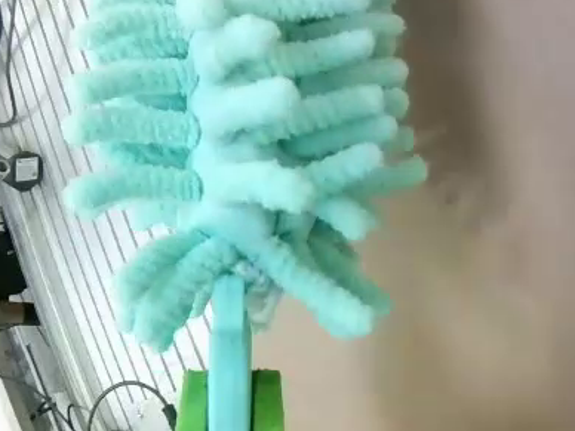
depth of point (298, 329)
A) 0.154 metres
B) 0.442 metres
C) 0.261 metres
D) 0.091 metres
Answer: C
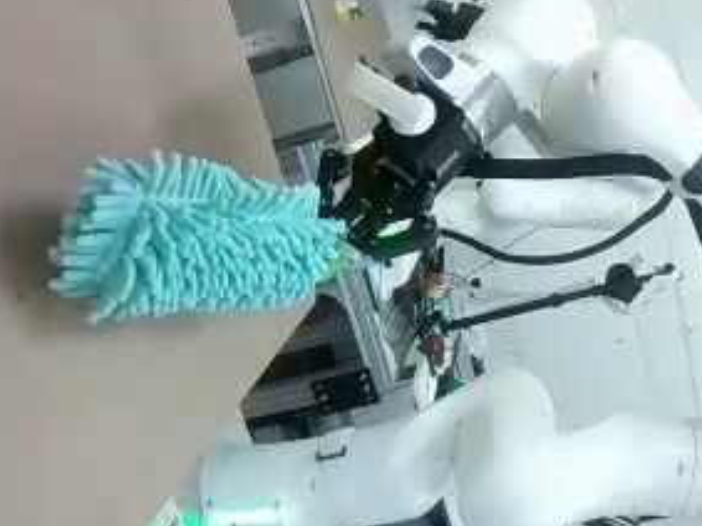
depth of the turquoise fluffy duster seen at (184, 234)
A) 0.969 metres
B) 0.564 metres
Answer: B
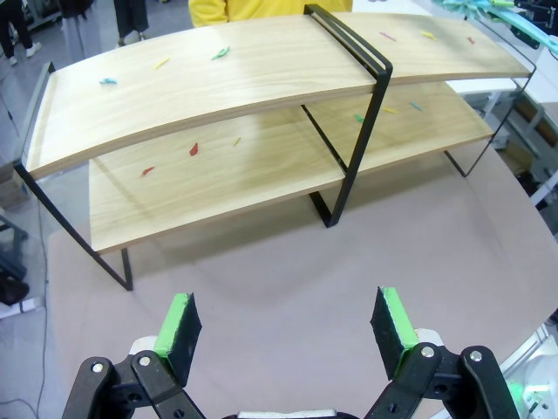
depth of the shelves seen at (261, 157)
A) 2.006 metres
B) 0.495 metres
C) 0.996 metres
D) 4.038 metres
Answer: B
